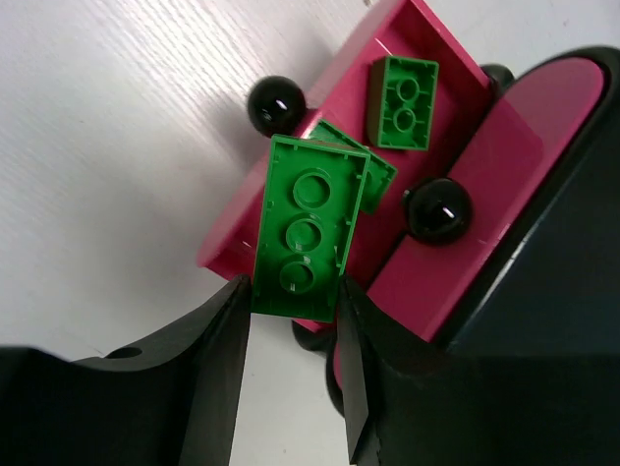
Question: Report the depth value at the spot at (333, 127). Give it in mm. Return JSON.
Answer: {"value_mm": 211}

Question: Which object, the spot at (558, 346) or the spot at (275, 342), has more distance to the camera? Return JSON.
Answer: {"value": "spot at (275, 342)"}

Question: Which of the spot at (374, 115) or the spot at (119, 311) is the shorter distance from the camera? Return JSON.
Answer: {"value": "spot at (374, 115)"}

